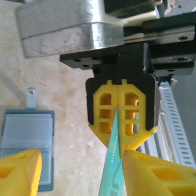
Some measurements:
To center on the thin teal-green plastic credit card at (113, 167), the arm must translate right.
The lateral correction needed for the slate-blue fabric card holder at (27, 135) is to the left.
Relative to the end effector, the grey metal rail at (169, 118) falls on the right.
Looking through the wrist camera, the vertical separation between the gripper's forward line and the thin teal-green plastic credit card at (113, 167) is 21 millimeters down.
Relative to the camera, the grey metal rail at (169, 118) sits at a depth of 413 millimeters.
